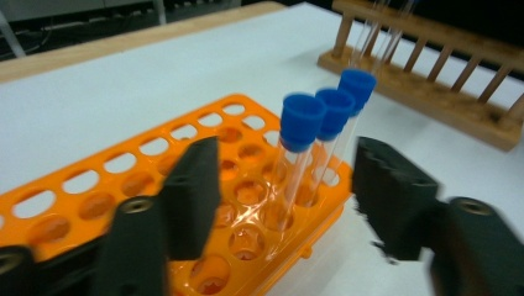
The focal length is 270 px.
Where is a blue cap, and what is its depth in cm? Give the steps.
Pixel: (304, 107)
Edges: (288, 150), (309, 94)
Size in the image = sqrt((309 - 288)^2 + (150 - 94)^2) = 60 px
Real size: about 2.3 cm
Depth = focal length * real size / size in the image = 270 * 2.3 / 60 = 10.3 cm
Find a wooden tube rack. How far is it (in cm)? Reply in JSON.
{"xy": [465, 111], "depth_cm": 30.1}
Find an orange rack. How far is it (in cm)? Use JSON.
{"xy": [54, 210], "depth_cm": 13.6}
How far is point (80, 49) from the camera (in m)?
0.391
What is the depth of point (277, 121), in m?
0.203
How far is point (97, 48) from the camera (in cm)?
39.8
